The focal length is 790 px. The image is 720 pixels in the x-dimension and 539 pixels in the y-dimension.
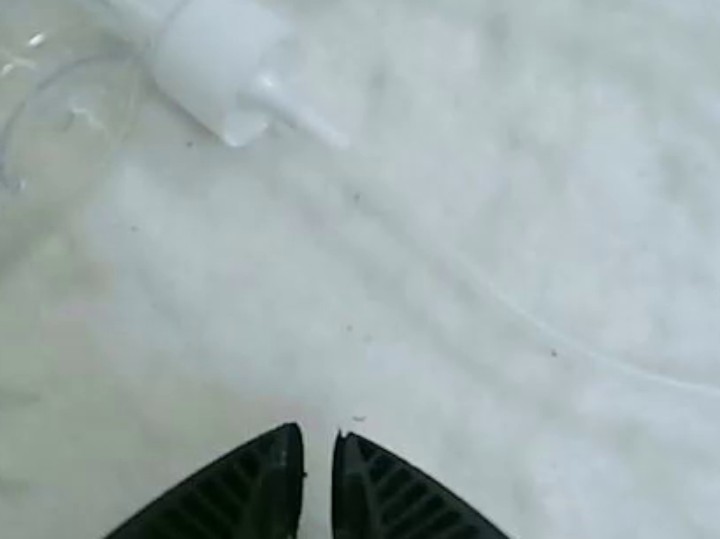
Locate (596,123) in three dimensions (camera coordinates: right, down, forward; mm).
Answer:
(45, -27, 152)

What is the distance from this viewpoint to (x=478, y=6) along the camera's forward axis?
15.7cm

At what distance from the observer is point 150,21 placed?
144mm

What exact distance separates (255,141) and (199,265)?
2.6cm

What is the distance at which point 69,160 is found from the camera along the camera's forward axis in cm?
15.3

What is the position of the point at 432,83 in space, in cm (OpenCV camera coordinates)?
(1.4, -3.6, 15.4)

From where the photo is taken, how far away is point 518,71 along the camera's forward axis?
6.08 inches

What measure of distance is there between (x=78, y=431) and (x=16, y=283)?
30 mm

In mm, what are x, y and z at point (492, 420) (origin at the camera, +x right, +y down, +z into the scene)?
(24, 27, 141)

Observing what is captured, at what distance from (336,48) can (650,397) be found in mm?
88

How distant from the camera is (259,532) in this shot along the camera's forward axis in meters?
0.107

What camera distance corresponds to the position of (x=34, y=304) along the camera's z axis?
147 millimetres

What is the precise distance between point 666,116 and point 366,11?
0.061m

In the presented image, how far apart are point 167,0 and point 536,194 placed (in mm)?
75

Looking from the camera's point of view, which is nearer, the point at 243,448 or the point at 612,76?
the point at 243,448

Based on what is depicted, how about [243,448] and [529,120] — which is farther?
[529,120]

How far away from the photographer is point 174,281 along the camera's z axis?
0.147 m

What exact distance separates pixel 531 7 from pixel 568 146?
29mm

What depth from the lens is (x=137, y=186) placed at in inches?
5.97

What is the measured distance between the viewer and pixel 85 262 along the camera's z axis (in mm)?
149
